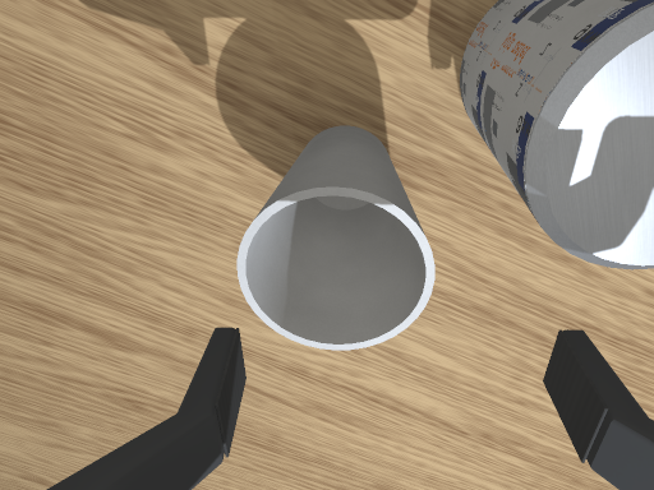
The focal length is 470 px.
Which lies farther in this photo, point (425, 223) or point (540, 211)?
point (425, 223)

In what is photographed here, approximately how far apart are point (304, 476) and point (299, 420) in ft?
0.227

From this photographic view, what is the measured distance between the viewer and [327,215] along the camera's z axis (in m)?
0.242

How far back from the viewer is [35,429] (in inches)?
14.73

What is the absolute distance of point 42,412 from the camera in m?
0.363

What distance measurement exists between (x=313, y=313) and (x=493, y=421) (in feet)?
0.702

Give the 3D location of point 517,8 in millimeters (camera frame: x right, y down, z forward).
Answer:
(68, -85, 168)

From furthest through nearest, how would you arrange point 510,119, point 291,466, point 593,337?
point 291,466 > point 593,337 > point 510,119

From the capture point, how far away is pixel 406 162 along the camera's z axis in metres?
0.237

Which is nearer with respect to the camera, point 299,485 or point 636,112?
point 636,112

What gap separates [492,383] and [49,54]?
31.6 cm

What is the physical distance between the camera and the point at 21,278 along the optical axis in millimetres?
294

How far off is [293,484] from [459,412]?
15.7 centimetres

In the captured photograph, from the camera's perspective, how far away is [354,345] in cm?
17.6

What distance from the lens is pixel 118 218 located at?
0.266m

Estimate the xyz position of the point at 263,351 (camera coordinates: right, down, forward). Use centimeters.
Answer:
(-4.2, 7.1, 31.2)

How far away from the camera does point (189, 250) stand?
274mm
